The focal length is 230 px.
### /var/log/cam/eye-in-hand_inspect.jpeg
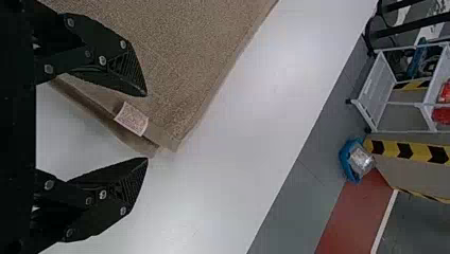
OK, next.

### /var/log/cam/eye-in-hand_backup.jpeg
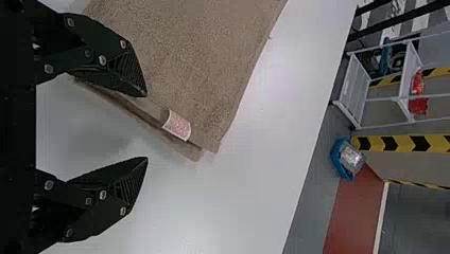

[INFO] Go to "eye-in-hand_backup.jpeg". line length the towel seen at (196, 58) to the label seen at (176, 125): 8.2 cm
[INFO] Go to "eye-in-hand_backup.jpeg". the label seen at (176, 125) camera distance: 20.9 cm
